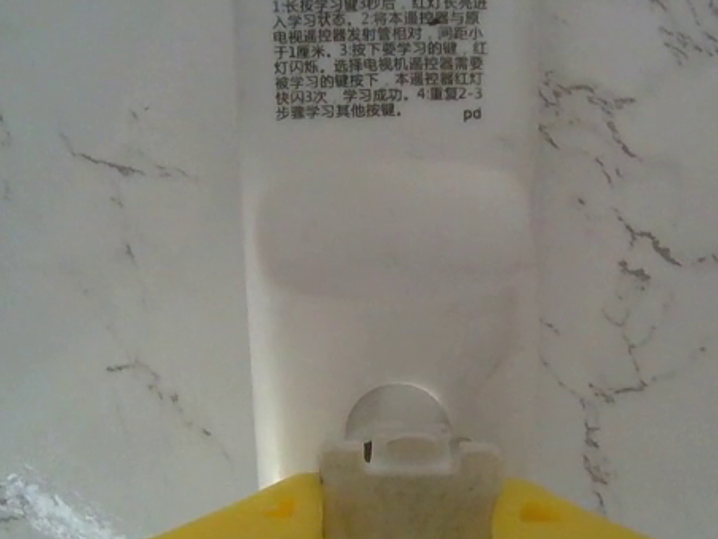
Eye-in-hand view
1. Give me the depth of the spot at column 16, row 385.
I'd estimate 127 millimetres.
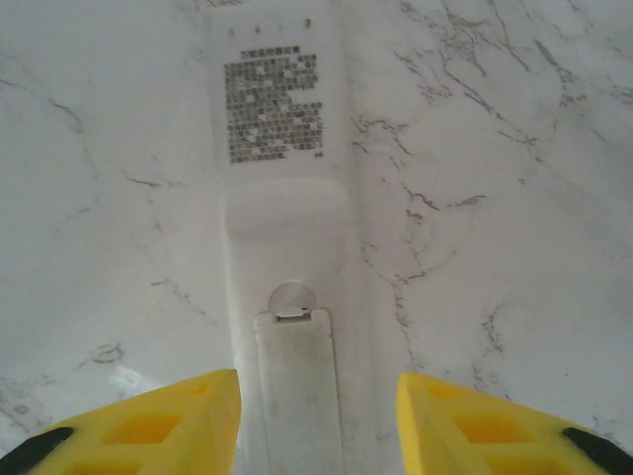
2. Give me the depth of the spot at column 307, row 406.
I'd estimate 131 millimetres.
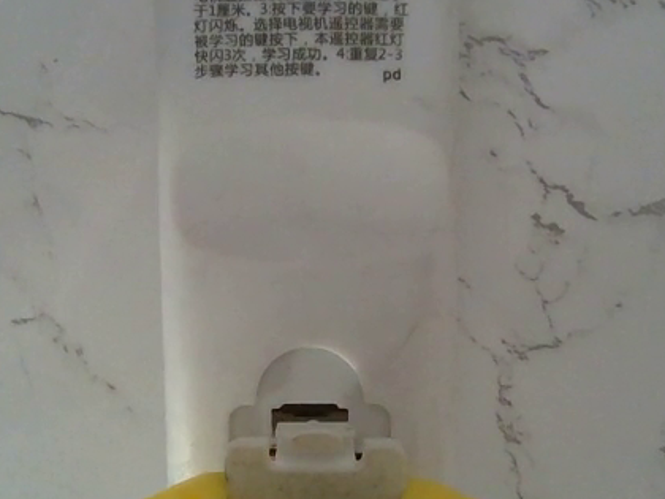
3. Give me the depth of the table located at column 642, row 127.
I'd estimate 124 millimetres.
